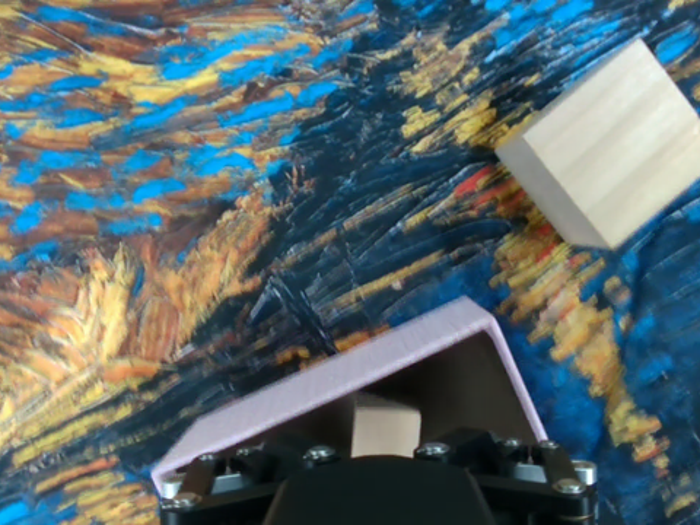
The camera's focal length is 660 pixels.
Does the larger tan wooden block at (617, 146) have a width larger than 0.18 metres?
No
